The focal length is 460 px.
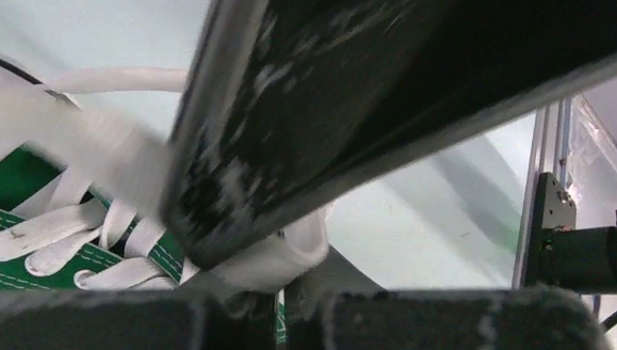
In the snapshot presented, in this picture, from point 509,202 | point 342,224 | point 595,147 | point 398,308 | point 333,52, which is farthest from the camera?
point 595,147

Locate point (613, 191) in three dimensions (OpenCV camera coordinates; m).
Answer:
(0.426, 0.022, 0.658)

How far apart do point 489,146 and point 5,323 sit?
488mm

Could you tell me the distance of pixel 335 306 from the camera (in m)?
0.034

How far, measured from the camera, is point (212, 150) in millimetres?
64

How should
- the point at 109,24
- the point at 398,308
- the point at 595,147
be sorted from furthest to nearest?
the point at 595,147 > the point at 109,24 > the point at 398,308

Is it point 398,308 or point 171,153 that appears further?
point 171,153

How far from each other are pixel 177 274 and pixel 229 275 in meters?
0.094

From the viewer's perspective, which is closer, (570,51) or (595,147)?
(570,51)

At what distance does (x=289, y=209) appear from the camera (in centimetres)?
7.2

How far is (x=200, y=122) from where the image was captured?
61 millimetres

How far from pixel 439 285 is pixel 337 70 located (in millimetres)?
339

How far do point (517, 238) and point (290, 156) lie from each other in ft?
1.493

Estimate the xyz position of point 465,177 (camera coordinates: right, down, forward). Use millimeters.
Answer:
(144, 2, 431)

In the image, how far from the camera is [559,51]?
0.218 ft

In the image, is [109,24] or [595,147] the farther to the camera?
[595,147]

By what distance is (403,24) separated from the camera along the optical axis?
0.063m

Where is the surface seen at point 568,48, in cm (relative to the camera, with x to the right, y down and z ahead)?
(3.7, -1.8, 6.6)

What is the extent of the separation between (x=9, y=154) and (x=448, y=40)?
158 millimetres

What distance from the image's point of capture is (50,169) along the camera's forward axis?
0.166 meters

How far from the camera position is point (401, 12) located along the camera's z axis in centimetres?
6.2

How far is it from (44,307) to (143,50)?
0.240m

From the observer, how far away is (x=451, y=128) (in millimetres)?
69
